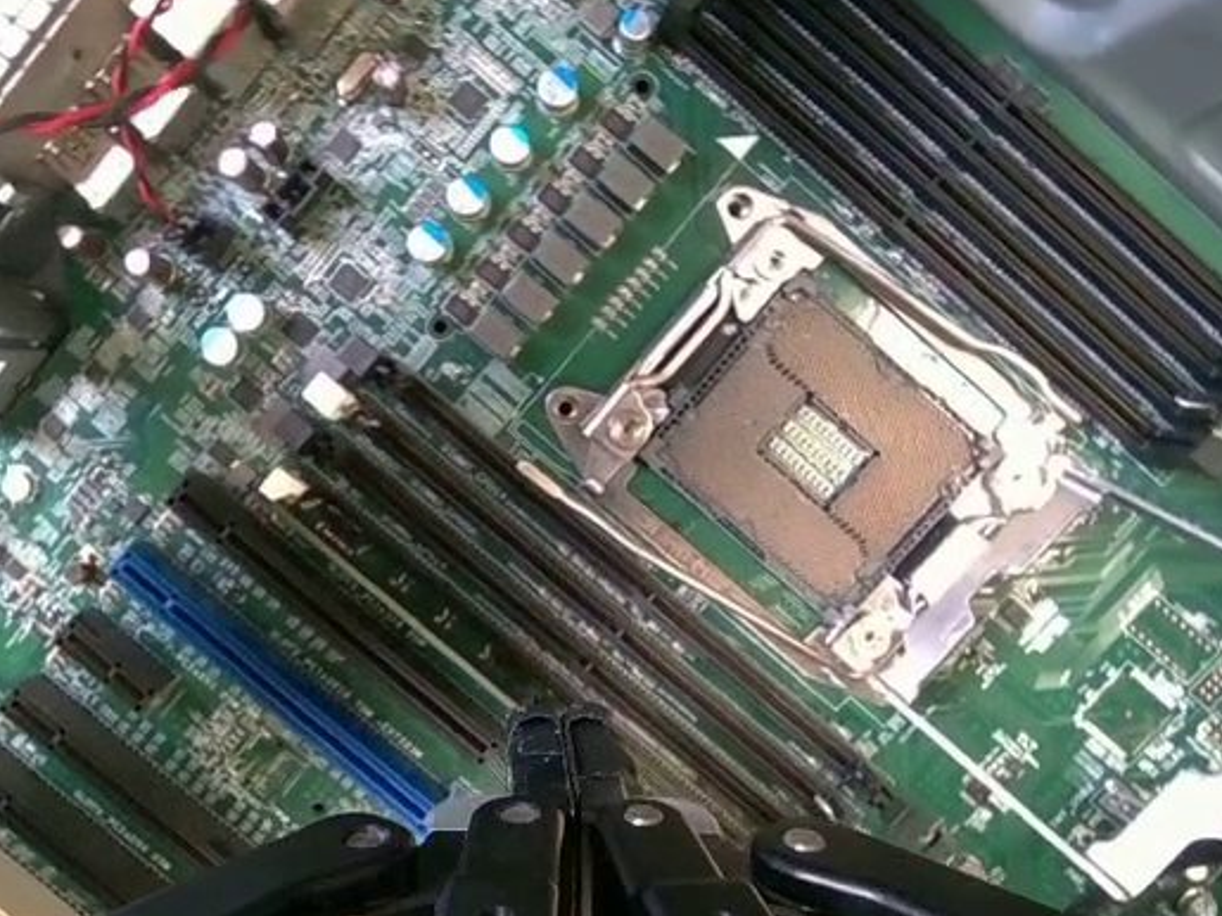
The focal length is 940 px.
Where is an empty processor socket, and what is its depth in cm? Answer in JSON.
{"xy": [822, 456], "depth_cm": 20.3}
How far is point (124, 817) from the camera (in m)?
0.218
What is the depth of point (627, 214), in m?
0.200
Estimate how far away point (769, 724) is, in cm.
20.7
